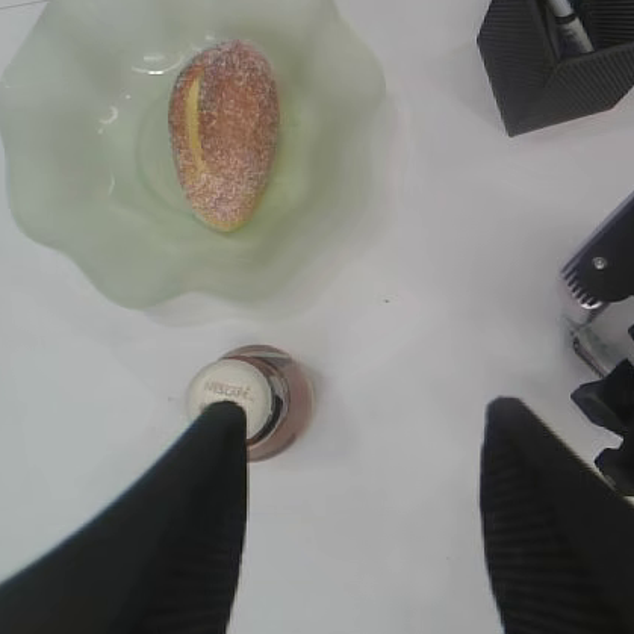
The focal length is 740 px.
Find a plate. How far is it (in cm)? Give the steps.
Pixel: (64, 87)
Endpoints: (0, 134), (380, 111)
Apparent size = √((380 − 0)² + (134 − 111)²) = 381 px
Actual size ≈ 21.4 cm
Distance from the camera = focal length × actual size ÷ apparent size = 740 × 21.4 ÷ 381 = 41.6 cm
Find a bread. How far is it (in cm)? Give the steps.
Pixel: (226, 130)
Endpoints: (223, 44), (223, 232)
Apparent size = 232 − 44 = 188 px
Actual size ≈ 10.9 cm
Distance from the camera = focal length × actual size ÷ apparent size = 740 × 10.9 ÷ 188 = 42.9 cm
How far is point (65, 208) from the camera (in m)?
0.428
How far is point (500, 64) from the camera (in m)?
0.458
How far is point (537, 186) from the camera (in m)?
0.475
